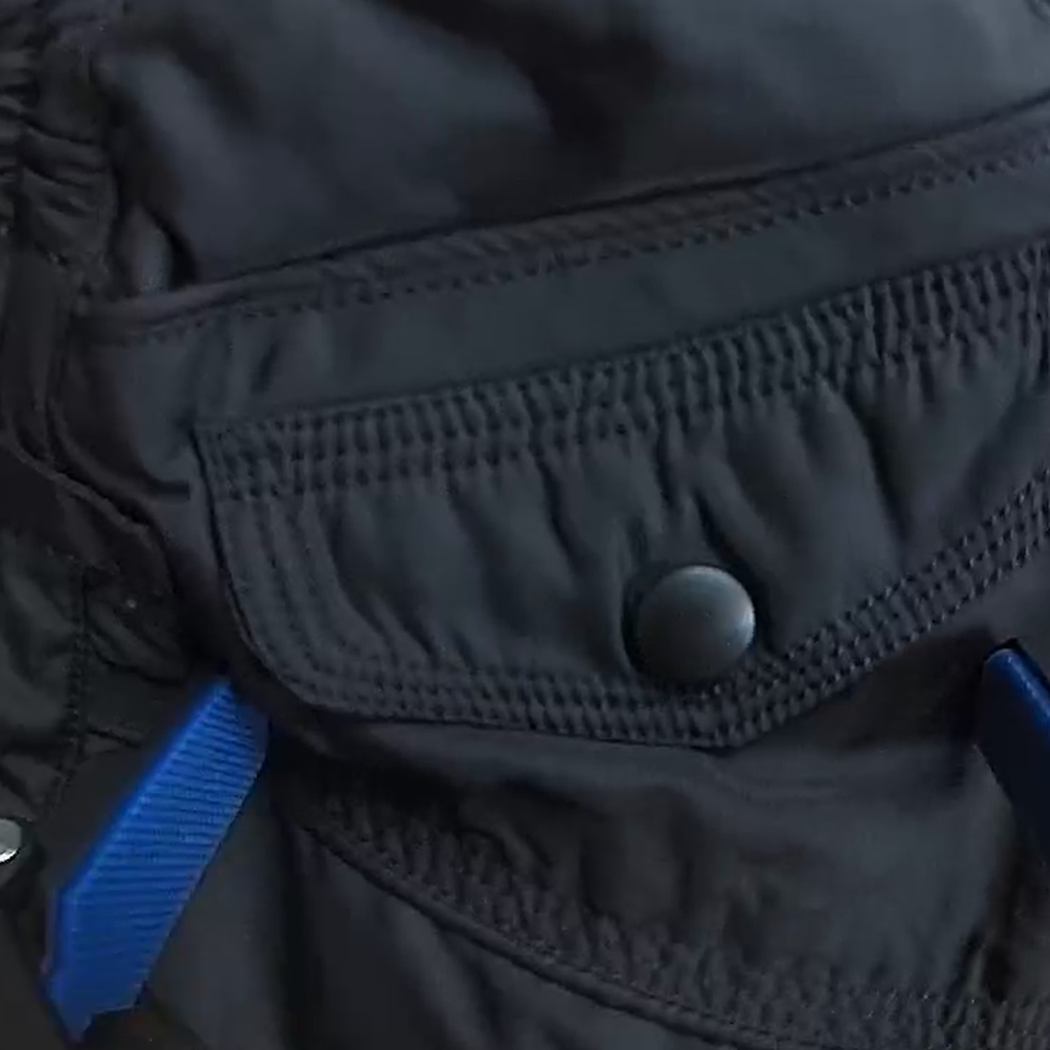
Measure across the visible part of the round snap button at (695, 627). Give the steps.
True size: about 1.6 cm
Edges: (633, 627), (755, 627)
Apparent size = 755 - 633 = 122 px
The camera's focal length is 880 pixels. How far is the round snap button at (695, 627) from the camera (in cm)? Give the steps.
Depth = focal length * true size / apparent size = 880 * 1.6 / 122 = 11.5 cm
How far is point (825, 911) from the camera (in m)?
0.110
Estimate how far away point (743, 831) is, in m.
0.112
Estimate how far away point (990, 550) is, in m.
0.115
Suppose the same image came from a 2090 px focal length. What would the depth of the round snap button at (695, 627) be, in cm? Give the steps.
Depth = focal length * true size / apparent size = 2090 * 1.6 / 122 = 27.4 cm
